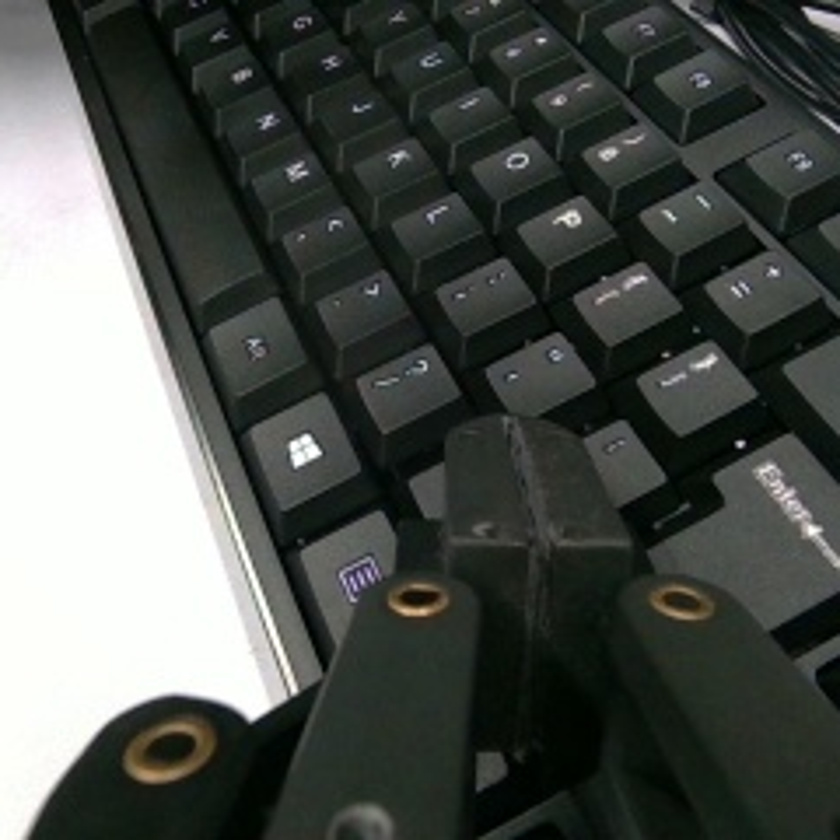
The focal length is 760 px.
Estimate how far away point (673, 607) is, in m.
0.068
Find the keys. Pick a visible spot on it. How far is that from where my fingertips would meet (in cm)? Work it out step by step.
Where the fingertips would meet: at (490, 464), depth ≈ 11.2 cm
Keys: at (530, 194), depth ≈ 14.1 cm
Forward = object depth - fingertip depth = 14.1 - 11.2 = 2.9 cm
Right of the fingertips ≈ 1.0 cm
Down from the fingertips ≈ -4.8 cm
Straight-line distance = sqrt(forward^2 + right^2 + down^2) = sqrt(2.9^2 + 1.0^2 + (-4.8)^2) = 5.7 cm
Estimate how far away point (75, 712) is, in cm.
12.2
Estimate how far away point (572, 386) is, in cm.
11.9
